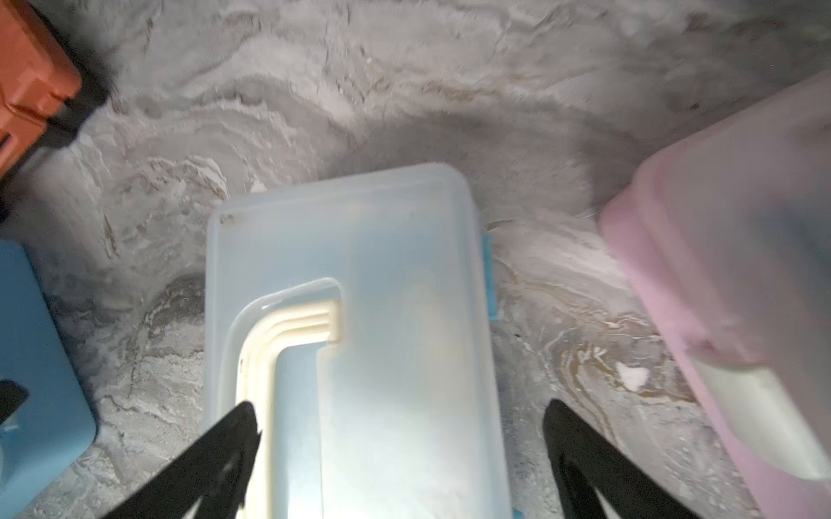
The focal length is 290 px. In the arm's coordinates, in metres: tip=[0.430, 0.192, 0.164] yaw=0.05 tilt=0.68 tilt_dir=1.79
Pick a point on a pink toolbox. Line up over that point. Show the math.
Pink toolbox: at (742, 269)
Spot straight below the gripper: (432, 359)
Error right in the picture: about 0.158 m
Error up in the picture: about 0.054 m
Picture right, in the arm's axes = (cos(yaw), sin(yaw)) = (cos(0.05), sin(0.05)) = (0.999, 0.050)
Picture up, in the arm's axes = (-sin(yaw), cos(yaw)) = (-0.050, 0.999)
Move = error right * picture right + error up * picture up = 0.158 * (0.999, 0.050) + 0.054 * (-0.050, 0.999) = (0.155, 0.062) m
Target = tip + move = (0.430, 0.192) + (0.155, 0.062) = (0.585, 0.254) m
Length of the move = sqrt(0.155^2 + 0.062^2) = 0.167 m
Lined up already (within 0.02 m)? 0.167 >= 0.02, so no
